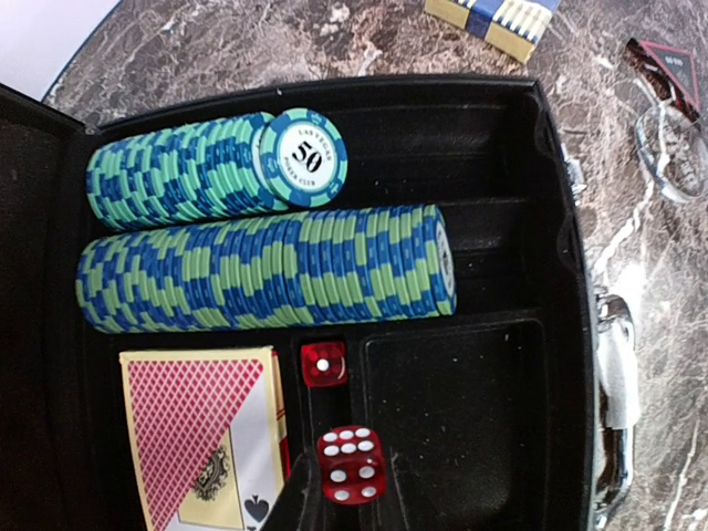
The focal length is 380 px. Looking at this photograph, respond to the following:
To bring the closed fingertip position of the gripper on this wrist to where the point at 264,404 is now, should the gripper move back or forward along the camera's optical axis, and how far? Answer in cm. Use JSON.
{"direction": "forward", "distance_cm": 3.3}

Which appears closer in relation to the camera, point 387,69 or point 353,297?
point 353,297

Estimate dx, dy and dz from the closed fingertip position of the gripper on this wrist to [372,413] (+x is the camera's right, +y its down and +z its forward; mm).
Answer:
(9, 4, 51)

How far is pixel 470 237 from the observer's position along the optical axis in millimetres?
149

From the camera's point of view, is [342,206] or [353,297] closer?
[353,297]

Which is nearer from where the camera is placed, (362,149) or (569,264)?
(569,264)

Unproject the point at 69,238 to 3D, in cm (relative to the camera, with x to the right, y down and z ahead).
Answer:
(-11.2, -1.2, 12.7)

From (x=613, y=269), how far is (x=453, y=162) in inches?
3.78

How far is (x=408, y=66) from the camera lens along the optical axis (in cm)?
17.6

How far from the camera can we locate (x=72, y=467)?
0.11 m

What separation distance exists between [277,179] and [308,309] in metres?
0.05

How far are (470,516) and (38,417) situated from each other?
0.18 metres

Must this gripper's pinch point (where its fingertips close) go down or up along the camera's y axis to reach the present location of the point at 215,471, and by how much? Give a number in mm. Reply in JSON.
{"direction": "down", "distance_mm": 22}

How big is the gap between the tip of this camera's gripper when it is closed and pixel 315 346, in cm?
5.1

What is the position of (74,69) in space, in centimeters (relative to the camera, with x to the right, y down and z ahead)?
(-18.7, -13.7, 19.3)

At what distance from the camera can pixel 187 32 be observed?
0.19 m

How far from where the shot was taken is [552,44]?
17.6cm

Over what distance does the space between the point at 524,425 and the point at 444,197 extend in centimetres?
10.2

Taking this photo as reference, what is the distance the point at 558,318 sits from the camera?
4.91 inches

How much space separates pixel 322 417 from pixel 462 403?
0.06 metres

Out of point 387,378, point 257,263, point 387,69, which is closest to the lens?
point 257,263

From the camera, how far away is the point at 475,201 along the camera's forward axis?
0.14m

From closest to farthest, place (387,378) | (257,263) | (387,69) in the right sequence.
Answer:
(257,263) → (387,378) → (387,69)

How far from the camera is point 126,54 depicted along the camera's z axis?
19.0cm

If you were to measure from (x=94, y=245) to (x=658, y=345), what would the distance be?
26.2 centimetres

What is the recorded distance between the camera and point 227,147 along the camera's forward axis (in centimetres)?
12.5

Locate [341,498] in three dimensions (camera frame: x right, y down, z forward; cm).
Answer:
(-0.1, 5.1, 7.4)
